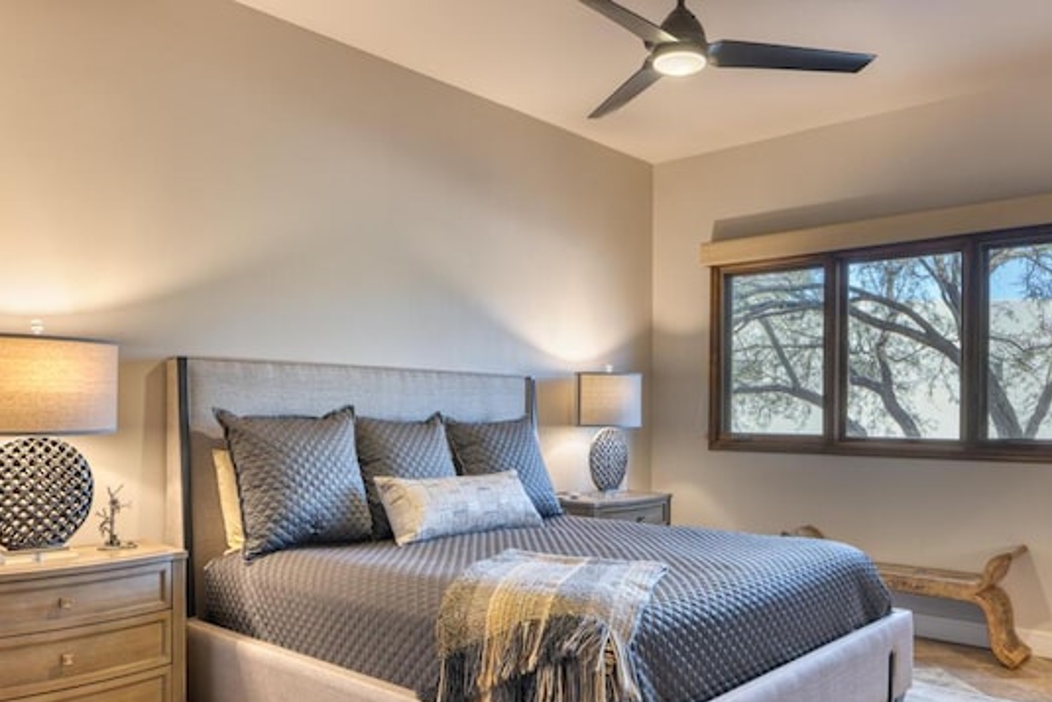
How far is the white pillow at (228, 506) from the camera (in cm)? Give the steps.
Edge pixels: (221, 448), (236, 551)
Real size ≈ 39.3 cm
Size in the image = √((236 - 221)² + (551 - 448)²) = 104 px
Focal length ≈ 800 px
Depth = focal length · real size / size in the image = 800 · 39.3 / 104 = 302.3 cm
